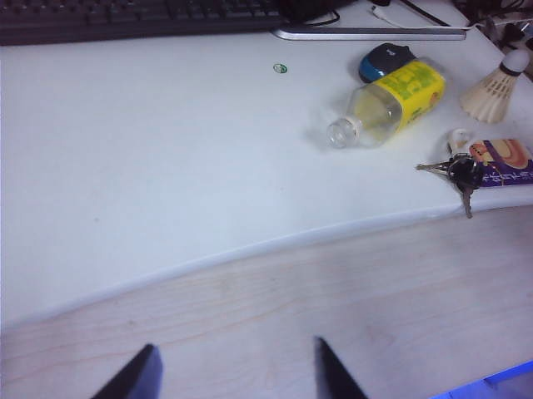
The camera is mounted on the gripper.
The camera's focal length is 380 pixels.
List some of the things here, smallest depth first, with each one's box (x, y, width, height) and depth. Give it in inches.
clear plastic bottle: [327, 58, 119, 90]; 15.6 in
black key: [447, 155, 36, 64]; 15.7 in
black keyboard: [0, 0, 284, 45]; 16.5 in
black key: [0, 7, 85, 22]; 16.9 in
purple snack wrapper: [470, 139, 63, 48]; 17.3 in
white shuttlecock: [460, 50, 70, 73]; 18.6 in
black computer mouse: [359, 43, 57, 40]; 18.7 in
small green sticker: [273, 63, 15, 11]; 19.2 in
black key: [227, 8, 26, 11]; 19.5 in
silver metal monitor stand: [272, 25, 194, 16]; 20.7 in
white cable: [371, 6, 112, 25]; 24.0 in

